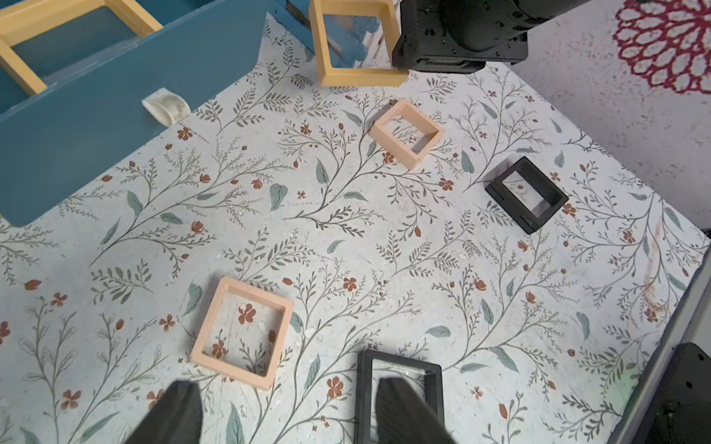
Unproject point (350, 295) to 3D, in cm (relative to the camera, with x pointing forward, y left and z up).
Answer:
(37.6, 0.9, -6.7)

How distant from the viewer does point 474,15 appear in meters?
0.27

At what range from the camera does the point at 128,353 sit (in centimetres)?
28.5

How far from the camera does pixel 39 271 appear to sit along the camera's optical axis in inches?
11.11

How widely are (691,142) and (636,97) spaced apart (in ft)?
0.28

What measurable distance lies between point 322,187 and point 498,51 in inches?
8.25

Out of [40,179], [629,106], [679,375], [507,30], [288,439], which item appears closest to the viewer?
[40,179]

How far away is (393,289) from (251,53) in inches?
10.04

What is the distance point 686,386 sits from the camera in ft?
1.49

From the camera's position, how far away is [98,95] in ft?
0.51

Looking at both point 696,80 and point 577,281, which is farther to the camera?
point 696,80

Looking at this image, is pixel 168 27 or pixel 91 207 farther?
pixel 91 207

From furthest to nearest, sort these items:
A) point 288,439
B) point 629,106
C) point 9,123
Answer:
1. point 629,106
2. point 288,439
3. point 9,123

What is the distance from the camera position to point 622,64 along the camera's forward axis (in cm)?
57.4

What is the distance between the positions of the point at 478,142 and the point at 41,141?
501mm

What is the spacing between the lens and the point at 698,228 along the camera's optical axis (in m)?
0.63

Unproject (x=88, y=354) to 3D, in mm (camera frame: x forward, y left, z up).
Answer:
(274, 212, -99)

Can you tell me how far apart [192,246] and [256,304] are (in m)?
0.08

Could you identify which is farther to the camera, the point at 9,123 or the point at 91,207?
the point at 91,207

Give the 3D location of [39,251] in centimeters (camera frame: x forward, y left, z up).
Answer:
(28.7, 27.5, -2.5)

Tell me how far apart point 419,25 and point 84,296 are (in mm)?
341

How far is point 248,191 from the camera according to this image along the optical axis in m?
0.38

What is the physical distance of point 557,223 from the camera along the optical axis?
514 millimetres
